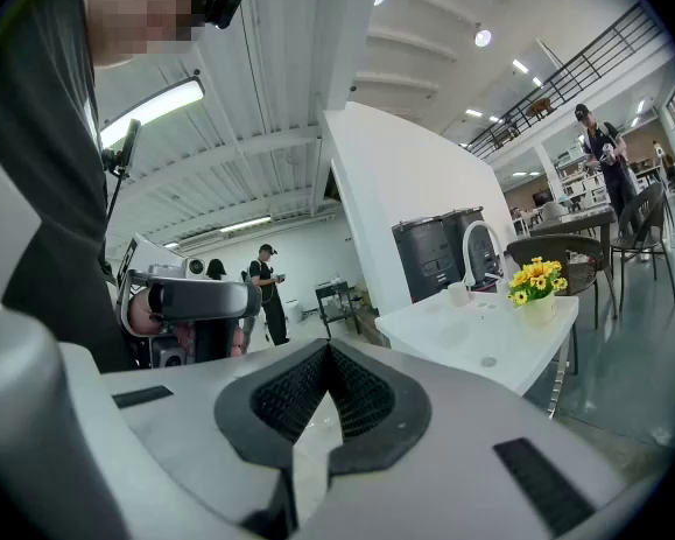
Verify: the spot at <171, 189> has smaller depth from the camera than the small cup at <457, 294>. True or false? False
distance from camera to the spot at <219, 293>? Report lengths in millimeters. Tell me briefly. The estimated depth of the spot at <219, 293> from the camera is 108 mm.
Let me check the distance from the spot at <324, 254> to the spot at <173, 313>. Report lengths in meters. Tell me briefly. Measured point to point, the spot at <324, 254> and the spot at <173, 313> are 4.133 m apart.
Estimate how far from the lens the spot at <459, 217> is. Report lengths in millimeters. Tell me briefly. The range from the camera to the spot at <459, 217> is 1856 mm.
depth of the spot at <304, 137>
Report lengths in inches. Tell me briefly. The camera is separated from the spot at <304, 137> by 70.3 in.
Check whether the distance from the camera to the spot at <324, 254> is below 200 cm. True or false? False
